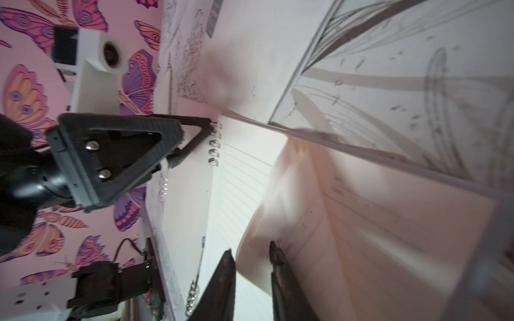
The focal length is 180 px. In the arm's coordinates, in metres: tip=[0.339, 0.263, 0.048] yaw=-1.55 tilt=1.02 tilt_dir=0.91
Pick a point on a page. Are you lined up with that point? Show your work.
Page: pixel (252, 145)
Going straight down, the gripper lands at: (269, 254)
Error right in the image ≈ -0.040 m
Error up in the image ≈ 0.066 m
Image right, in the arm's axes = (cos(yaw), sin(yaw)) = (cos(-1.55), sin(-1.55)) = (0.021, -1.000)
Image up, in the arm's axes = (-sin(yaw), cos(yaw)) = (1.000, 0.021)
Move = error right × image right + error up × image up = -0.040 × (0.021, -1.000) + 0.066 × (1.000, 0.021) = (0.065, 0.041) m
Target = tip + move = (0.339, 0.263) + (0.065, 0.041) = (0.404, 0.304) m
Distance to move = √(0.065² + 0.041²) = 0.077 m
Lined up (within 0.02 m)? 0.077 ≥ 0.02, so no
